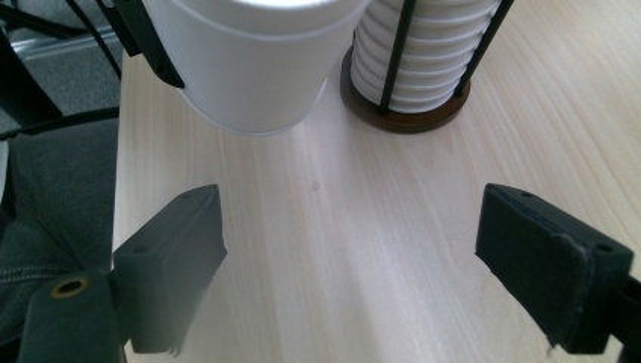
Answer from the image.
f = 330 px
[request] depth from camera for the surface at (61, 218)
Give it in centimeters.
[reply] 32.3 centimeters or so.
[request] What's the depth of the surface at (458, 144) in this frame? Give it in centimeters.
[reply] I'd estimate 25.9 centimeters.
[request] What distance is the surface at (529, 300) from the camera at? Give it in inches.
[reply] Close to 3.1 inches.
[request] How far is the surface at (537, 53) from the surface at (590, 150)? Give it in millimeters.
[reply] About 101 millimeters, straight-line.
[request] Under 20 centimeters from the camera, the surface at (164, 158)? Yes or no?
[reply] no
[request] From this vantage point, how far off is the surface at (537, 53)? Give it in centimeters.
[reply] It's roughly 29.4 centimeters from the lens.
